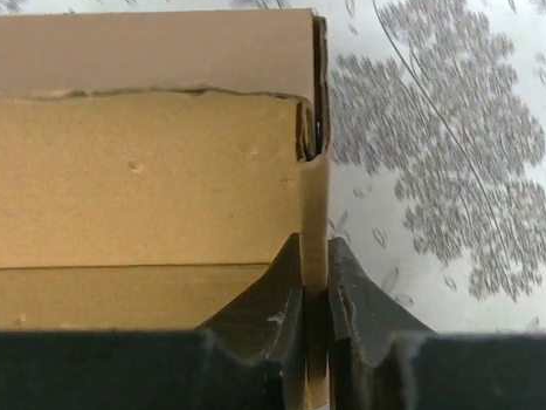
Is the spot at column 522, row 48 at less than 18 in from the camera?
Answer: Yes.
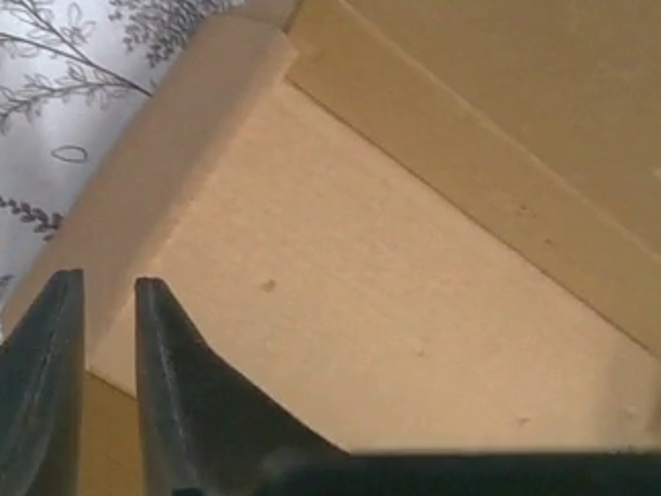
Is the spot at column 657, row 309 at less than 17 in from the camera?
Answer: Yes.
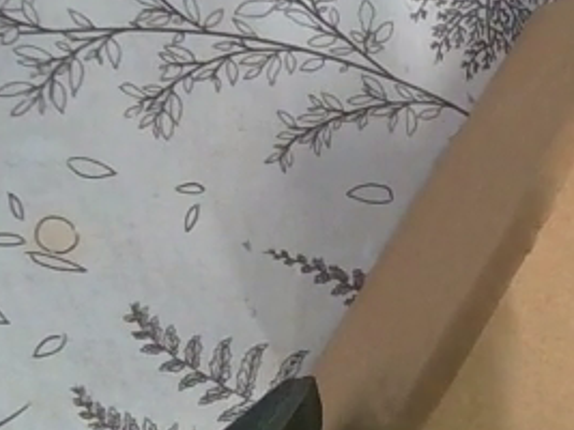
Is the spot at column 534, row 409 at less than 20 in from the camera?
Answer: Yes.
